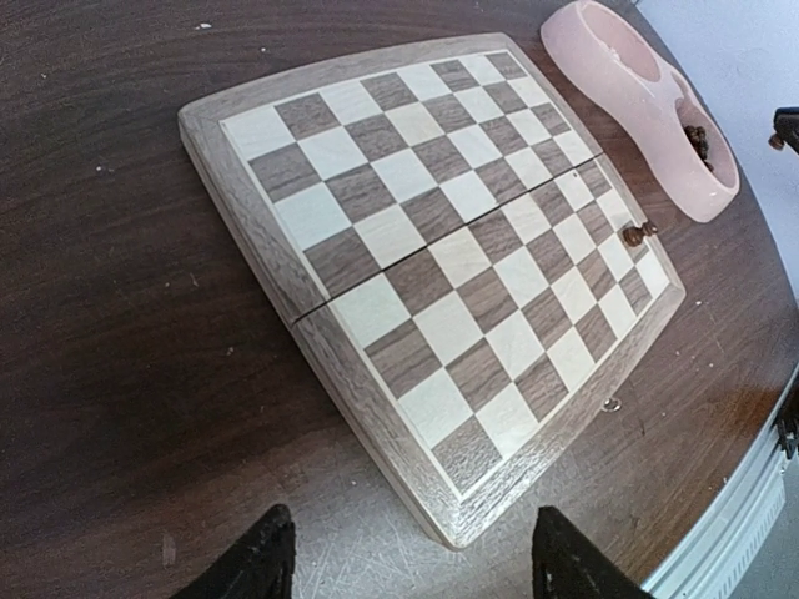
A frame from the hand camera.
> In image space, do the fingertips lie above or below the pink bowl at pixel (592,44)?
The fingertips appear below the pink bowl at pixel (592,44) in the shot.
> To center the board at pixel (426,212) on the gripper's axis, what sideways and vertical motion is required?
The in-plane displacement from the gripper axis to the board at pixel (426,212) amounts to 0.2 in right and 1.7 in up.
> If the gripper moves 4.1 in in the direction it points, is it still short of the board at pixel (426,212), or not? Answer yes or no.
Yes.
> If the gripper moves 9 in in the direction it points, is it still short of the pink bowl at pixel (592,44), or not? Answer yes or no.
Yes.
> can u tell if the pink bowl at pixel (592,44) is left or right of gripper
The pink bowl at pixel (592,44)? right.
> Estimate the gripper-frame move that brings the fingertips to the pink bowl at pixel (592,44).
It's 7.0 in right, 7.6 in up and 14.2 in forward in the gripper's frame.
